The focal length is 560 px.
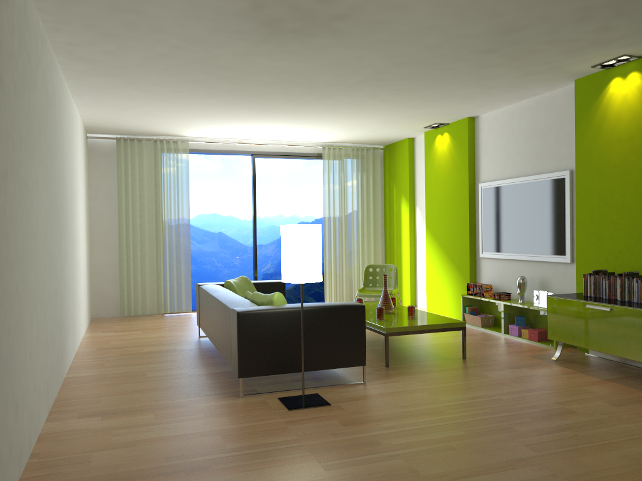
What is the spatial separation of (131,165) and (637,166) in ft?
20.9

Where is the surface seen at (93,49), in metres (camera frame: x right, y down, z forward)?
(-1.77, -1.48, 4.32)

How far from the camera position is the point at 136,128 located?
296 inches

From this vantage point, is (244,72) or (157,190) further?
(157,190)

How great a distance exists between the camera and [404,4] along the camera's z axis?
3551mm

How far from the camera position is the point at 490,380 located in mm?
4381

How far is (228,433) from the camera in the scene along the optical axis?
3.31 metres

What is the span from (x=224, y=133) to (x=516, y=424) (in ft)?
19.5

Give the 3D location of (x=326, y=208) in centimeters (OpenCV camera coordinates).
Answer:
(9, -52, 901)

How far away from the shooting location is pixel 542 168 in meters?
6.00

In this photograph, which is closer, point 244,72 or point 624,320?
point 624,320

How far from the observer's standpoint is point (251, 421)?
11.5 ft

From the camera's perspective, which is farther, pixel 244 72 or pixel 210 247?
pixel 210 247

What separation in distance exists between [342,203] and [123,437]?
6.28 m

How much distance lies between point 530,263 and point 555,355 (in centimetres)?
141

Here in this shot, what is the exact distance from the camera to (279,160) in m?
15.1

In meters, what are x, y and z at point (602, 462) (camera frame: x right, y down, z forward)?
(1.42, 1.13, 2.82)

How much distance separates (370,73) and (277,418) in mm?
3165

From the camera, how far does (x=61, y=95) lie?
15.9 ft

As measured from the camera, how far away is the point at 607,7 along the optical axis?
3.64 m

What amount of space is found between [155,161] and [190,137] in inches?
25.0

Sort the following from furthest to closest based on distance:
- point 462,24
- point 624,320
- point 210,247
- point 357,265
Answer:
1. point 210,247
2. point 357,265
3. point 624,320
4. point 462,24

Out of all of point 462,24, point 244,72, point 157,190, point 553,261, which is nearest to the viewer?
point 462,24
